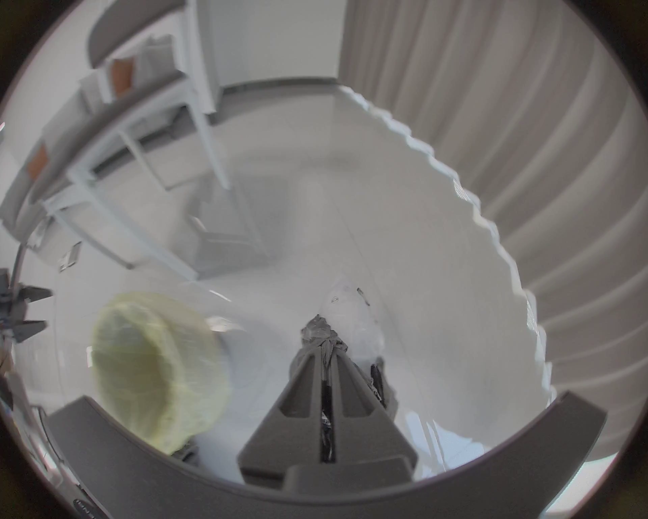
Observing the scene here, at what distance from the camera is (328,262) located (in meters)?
0.551

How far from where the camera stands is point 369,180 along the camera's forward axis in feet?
2.418

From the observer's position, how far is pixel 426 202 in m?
0.723

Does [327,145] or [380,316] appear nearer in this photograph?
[380,316]

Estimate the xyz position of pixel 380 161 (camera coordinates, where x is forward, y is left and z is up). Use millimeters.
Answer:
(816, -292, 508)

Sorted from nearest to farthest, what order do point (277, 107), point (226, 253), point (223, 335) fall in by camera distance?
point (223, 335) < point (226, 253) < point (277, 107)

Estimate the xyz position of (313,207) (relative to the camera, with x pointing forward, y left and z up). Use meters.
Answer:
(0.637, 0.039, 0.192)

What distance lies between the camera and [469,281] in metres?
0.570

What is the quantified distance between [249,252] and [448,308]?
2.281 ft

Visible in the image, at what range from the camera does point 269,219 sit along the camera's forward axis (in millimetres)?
599

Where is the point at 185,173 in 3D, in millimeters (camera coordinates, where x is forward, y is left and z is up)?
(680, 697, 429)

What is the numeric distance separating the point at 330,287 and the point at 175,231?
2.044 feet

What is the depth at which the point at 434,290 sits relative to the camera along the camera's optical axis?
1.781 ft

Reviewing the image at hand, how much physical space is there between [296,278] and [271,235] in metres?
0.178

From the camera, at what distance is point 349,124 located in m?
0.980

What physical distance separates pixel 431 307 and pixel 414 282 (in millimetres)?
104

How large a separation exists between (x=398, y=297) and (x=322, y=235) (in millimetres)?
319

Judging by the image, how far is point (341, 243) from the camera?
23.03 inches

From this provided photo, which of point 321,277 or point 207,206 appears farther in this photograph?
point 207,206

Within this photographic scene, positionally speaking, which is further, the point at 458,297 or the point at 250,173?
the point at 250,173

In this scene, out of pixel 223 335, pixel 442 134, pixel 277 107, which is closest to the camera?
pixel 223 335

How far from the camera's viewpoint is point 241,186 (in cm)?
65.9

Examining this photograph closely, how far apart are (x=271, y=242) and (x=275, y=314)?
0.232 m
